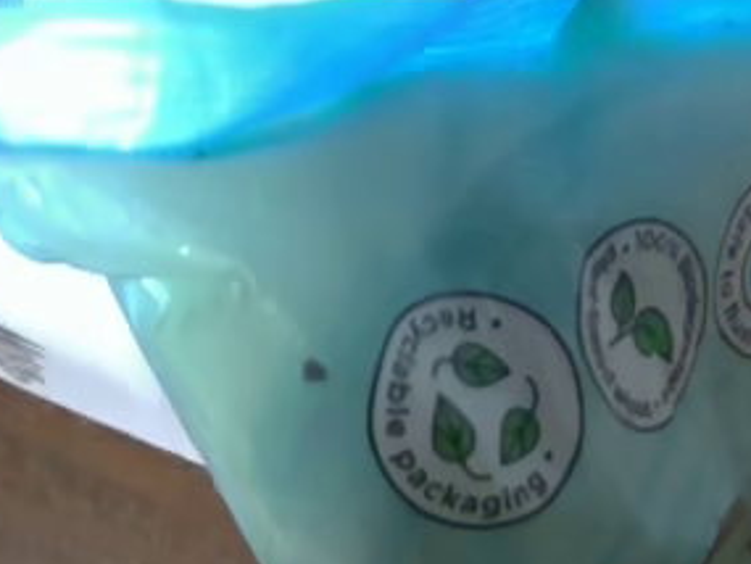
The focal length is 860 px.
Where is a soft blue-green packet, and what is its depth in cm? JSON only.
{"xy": [475, 222], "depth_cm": 6.8}
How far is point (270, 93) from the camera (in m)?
0.067
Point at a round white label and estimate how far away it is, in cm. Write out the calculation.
Location: (475, 415)
Opposite edges: (475, 293), (475, 528)
Span in pixels = 528 - 293 = 235 px
Actual span ≈ 1.9 cm
Distance = focal length · actual span / span in pixels = 860 · 1.9 / 235 = 7.0 cm
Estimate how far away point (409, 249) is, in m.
0.067
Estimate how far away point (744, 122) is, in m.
0.081
